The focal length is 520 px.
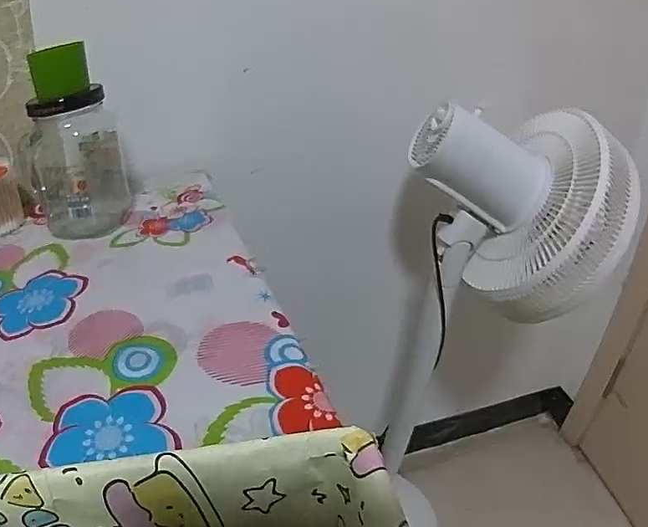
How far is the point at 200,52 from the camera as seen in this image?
55.8 cm

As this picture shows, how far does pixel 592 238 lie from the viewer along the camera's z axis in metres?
0.500

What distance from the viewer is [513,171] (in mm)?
568

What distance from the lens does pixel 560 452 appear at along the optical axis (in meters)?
1.194

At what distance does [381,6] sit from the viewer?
1.996ft

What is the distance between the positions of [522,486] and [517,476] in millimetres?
29

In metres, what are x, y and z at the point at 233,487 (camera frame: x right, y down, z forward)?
(-0.025, 0.064, 0.137)

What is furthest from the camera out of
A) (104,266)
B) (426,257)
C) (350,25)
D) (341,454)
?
(426,257)

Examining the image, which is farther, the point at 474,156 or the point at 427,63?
the point at 427,63

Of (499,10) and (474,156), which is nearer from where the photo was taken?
(474,156)

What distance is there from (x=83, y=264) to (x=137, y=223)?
82 millimetres

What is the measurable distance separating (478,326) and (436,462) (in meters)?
0.372

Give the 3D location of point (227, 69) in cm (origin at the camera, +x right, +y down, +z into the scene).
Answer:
(-10.1, -23.7, 58.0)

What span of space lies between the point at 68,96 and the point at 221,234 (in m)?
0.189

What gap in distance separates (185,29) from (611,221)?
0.500 meters

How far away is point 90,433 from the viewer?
25.4 centimetres

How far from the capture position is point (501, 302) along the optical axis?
602 millimetres

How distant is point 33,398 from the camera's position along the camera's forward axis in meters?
0.274

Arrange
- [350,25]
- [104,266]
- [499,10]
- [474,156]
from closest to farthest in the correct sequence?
[104,266], [474,156], [350,25], [499,10]

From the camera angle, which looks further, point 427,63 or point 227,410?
point 427,63

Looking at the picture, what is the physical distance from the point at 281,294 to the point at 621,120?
28.47 inches

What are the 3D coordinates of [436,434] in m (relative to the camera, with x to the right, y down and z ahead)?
(0.279, 0.390, 1.163)

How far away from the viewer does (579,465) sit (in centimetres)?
116.4
